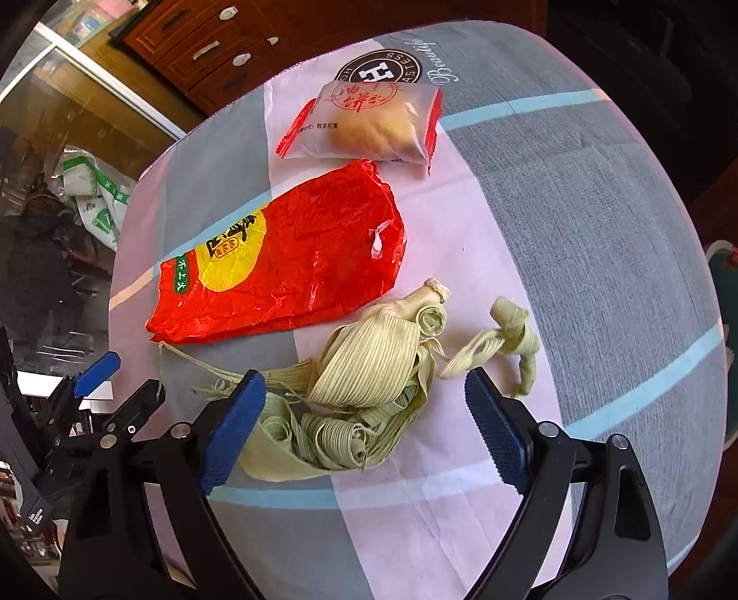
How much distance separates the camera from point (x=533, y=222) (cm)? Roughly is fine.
14 cm.
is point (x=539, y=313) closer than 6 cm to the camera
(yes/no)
No.
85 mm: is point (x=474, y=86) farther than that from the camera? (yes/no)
Yes.
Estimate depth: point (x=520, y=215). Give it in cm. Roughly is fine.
14 cm.
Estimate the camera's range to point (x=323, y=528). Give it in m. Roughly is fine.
0.13 m.
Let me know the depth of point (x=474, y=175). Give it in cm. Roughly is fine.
15 cm.
